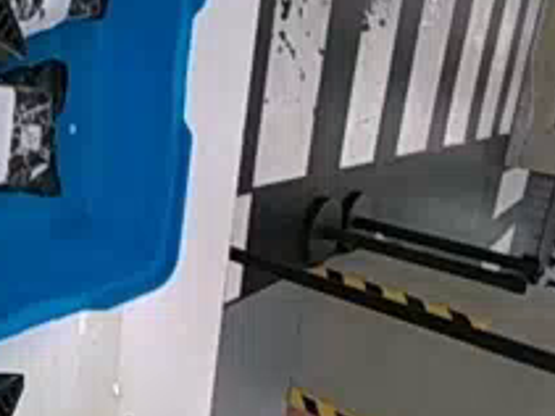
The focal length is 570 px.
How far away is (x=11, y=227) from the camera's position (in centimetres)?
38.7

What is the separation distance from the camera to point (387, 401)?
256.8 cm

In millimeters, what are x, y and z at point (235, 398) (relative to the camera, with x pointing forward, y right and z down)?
(2400, -184, 813)

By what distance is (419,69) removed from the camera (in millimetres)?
3316

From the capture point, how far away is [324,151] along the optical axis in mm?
2548

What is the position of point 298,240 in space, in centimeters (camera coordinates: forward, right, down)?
(255.0, 8.6, 14.7)

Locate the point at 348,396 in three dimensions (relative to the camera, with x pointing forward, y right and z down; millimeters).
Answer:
(2668, 323, 877)

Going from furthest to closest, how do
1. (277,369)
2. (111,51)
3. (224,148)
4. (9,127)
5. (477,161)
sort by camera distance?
1. (477,161)
2. (277,369)
3. (224,148)
4. (111,51)
5. (9,127)

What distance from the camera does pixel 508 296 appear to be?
8.770 feet

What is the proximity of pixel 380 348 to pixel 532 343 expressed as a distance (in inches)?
24.06

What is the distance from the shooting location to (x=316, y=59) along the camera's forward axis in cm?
227.7

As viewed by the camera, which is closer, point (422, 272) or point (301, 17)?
point (301, 17)

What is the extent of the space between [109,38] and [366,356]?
239.6cm

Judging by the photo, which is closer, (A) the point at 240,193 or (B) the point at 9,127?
(B) the point at 9,127

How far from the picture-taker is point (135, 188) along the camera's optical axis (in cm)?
41.6

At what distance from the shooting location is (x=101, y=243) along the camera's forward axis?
1.388 ft

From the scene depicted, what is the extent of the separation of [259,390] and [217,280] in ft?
6.853

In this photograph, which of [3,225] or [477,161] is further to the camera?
[477,161]

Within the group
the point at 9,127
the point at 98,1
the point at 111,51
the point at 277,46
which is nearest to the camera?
the point at 9,127

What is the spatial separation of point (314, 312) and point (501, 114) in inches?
147.61

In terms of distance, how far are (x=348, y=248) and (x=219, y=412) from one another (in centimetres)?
110.3

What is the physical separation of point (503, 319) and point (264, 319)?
3.269 ft

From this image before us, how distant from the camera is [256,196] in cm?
214.4
